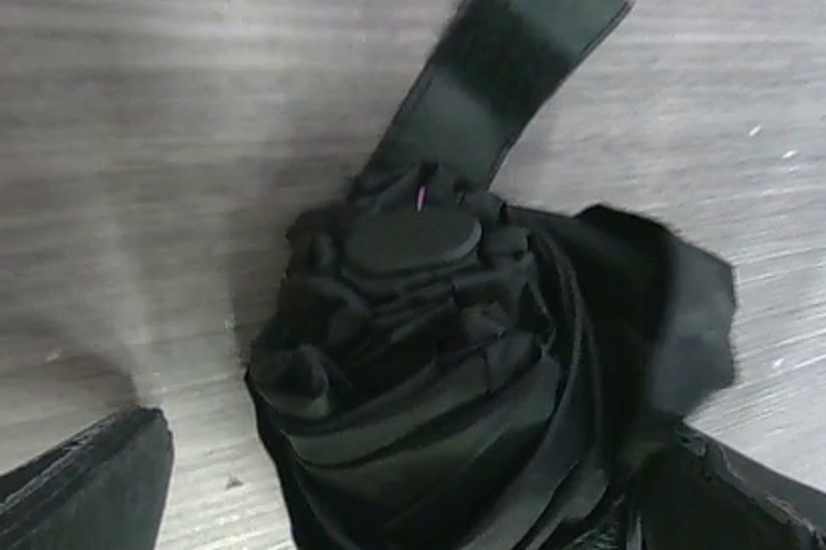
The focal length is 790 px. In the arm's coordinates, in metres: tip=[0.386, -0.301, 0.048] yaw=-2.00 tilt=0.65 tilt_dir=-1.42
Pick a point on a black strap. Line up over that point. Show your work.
Black strap: pixel (548, 7)
Spot straight below the gripper: (401, 425)
Error right in the picture ≈ 0.051 m
Error up in the picture ≈ 0.066 m
Picture right, in the arm's axes = (cos(yaw), sin(yaw)) = (cos(-2.00), sin(-2.00)) = (-0.416, -0.909)
Picture up, in the arm's axes = (-sin(yaw), cos(yaw)) = (0.909, -0.416)
Move = error right * picture right + error up * picture up = 0.051 * (-0.416, -0.909) + 0.066 * (0.909, -0.416) = (0.039, -0.074) m
Goal = tip + move = (0.386, -0.301) + (0.039, -0.074) = (0.425, -0.375) m
Length of the move = sqrt(0.039^2 + (-0.074)^2) = 0.084 m
Lined up before moving (within 0.02 m)? 0.084 >= 0.02, so no
